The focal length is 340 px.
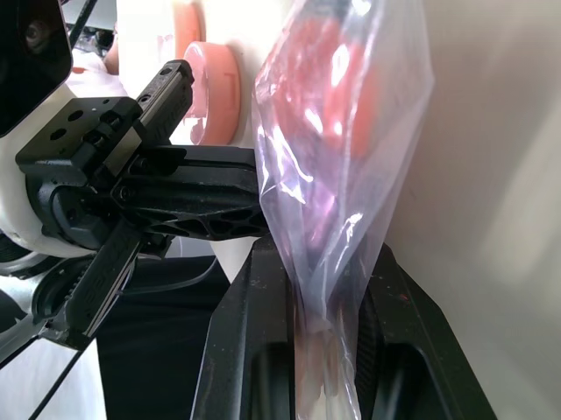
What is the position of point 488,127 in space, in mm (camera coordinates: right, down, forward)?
(42, -16, 70)

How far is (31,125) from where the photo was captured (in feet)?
0.38

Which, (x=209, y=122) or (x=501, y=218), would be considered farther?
(x=209, y=122)

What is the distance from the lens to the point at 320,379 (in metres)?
0.07

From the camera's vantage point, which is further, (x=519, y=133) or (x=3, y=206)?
(x=3, y=206)

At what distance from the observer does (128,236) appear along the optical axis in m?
0.12

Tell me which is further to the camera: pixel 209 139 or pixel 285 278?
pixel 209 139

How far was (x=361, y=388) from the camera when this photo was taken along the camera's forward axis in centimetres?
6.8

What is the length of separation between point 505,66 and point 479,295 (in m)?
0.05

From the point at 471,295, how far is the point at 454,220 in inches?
0.67

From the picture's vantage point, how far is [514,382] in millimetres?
72

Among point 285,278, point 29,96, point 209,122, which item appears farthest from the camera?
point 209,122

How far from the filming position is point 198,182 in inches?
4.15

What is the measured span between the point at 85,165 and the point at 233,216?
0.05 m

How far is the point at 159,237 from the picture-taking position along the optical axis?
13.5 centimetres

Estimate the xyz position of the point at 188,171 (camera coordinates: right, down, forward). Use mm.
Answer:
(-30, -11, 110)

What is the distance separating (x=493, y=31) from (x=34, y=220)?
14.7cm

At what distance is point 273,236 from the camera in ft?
0.25

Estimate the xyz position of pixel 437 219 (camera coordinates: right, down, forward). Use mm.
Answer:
(35, 3, 78)

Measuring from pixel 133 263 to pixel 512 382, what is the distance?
0.389 ft

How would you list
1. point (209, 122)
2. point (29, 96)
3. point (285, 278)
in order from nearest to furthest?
point (285, 278) < point (29, 96) < point (209, 122)

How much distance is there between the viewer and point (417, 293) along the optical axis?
0.223 ft

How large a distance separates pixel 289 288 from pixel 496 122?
0.172 ft
